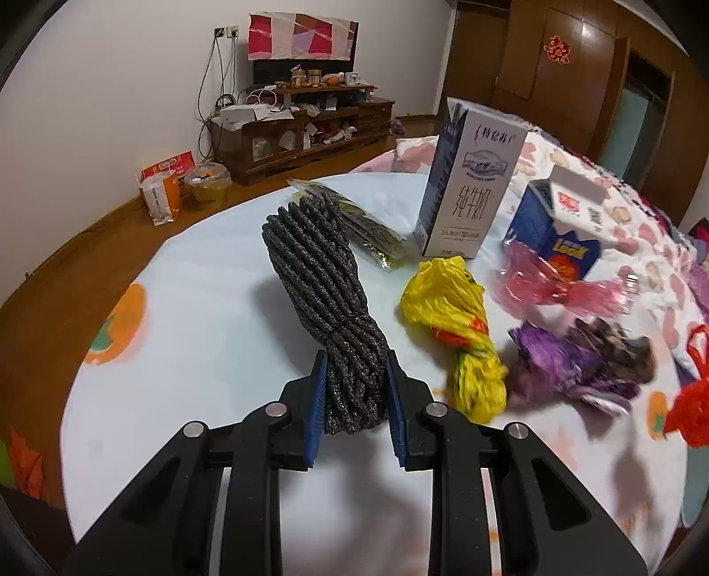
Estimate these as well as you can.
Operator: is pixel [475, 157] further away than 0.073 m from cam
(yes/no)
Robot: yes
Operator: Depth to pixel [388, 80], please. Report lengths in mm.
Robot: roughly 2305 mm
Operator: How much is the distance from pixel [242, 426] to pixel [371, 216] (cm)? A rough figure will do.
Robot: roughly 20 cm
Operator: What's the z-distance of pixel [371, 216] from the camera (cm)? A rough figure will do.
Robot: roughly 24 cm
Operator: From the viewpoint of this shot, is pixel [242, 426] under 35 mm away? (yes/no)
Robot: no
